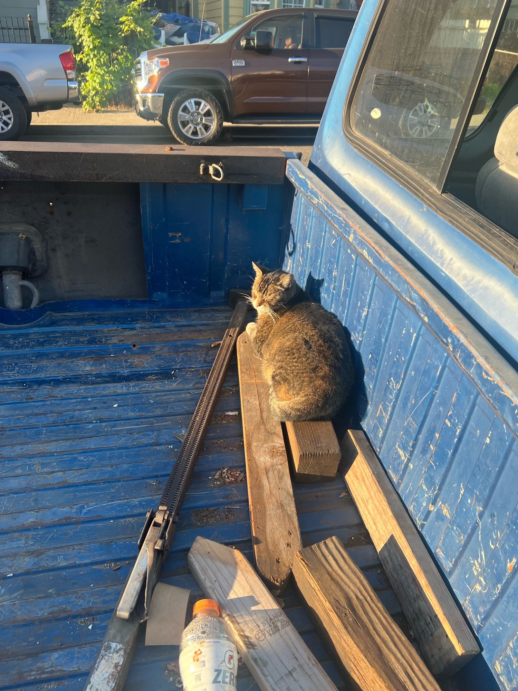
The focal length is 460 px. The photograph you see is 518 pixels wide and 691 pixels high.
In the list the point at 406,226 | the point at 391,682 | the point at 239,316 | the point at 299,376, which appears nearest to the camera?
the point at 391,682

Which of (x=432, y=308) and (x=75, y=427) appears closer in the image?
(x=432, y=308)

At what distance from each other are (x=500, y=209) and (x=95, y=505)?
226 centimetres

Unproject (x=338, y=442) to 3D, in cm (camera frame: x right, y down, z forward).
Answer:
(40, 49, 232)

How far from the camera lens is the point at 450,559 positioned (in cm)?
159

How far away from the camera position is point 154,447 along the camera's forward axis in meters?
2.40

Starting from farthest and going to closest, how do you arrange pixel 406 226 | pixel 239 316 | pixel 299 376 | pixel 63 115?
pixel 63 115, pixel 239 316, pixel 299 376, pixel 406 226

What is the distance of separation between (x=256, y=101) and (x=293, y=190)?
22.5ft

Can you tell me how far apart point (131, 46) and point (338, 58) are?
638cm

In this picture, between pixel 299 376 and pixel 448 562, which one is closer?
pixel 448 562

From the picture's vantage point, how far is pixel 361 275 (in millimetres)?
2215

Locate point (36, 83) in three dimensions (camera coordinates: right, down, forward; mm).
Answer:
(-3942, -4633, 8211)

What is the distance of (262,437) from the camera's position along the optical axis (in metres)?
2.33

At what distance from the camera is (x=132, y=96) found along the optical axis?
12.6 m

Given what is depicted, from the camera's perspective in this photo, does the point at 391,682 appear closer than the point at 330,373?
Yes

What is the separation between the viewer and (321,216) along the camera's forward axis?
2619 mm

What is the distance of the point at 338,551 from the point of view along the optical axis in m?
1.77

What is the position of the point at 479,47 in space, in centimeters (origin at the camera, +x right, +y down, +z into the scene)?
(79, -107, 167)

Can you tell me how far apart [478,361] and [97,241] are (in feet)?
9.05

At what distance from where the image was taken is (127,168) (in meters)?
2.85

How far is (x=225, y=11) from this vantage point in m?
15.5

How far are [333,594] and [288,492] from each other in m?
0.52

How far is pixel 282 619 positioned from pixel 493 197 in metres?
2.01
